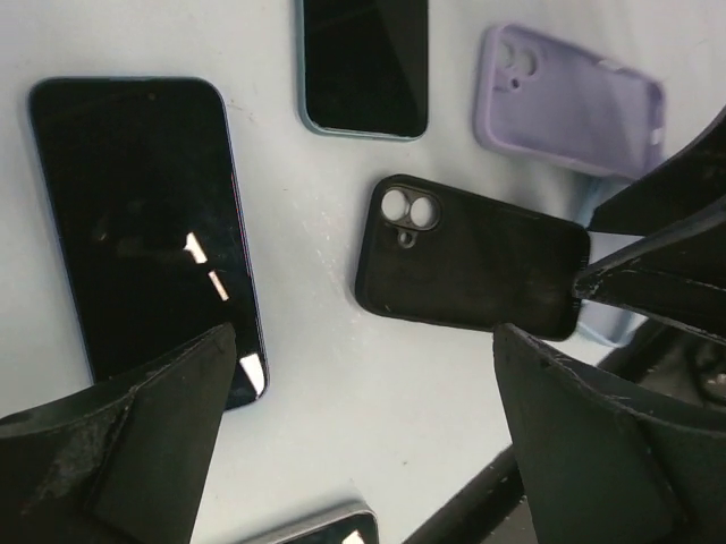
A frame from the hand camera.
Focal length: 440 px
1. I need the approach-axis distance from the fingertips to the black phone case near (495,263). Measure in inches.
3.7 in
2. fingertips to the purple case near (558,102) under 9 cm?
no
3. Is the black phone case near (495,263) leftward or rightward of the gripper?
right
